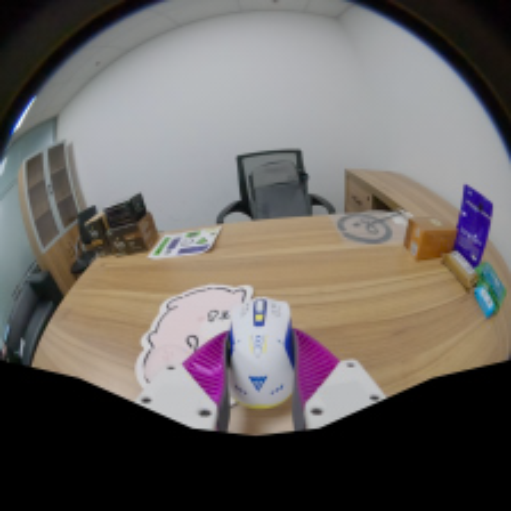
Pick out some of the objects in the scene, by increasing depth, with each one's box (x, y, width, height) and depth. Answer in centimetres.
1. pink mouse pad: [135, 285, 118, 103]; 30.0 cm
2. brown cardboard box: [84, 212, 28, 46]; 51.6 cm
3. brown cardboard box: [107, 212, 50, 44]; 52.3 cm
4. white green printed card: [148, 226, 73, 34]; 54.2 cm
5. wooden cabinet: [344, 169, 58, 43]; 95.5 cm
6. black office chair: [217, 151, 118, 73]; 107.0 cm

